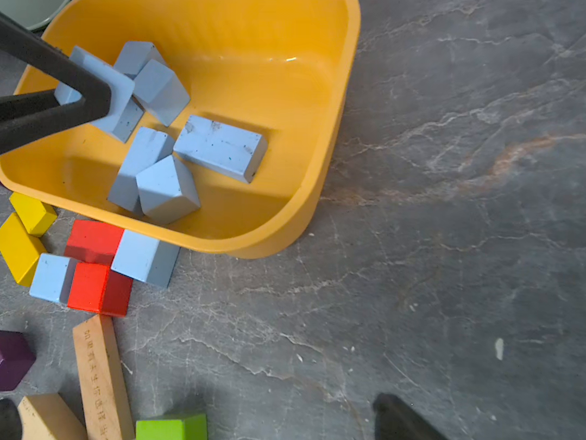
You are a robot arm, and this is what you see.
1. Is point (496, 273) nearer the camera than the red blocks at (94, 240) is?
yes
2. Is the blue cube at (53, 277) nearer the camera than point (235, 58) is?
yes
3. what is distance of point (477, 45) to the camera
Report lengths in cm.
around 24.8 cm
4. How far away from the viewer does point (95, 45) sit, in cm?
around 28.3 cm
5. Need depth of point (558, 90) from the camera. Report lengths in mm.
around 233 mm
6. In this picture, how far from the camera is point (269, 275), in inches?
around 9.0 in
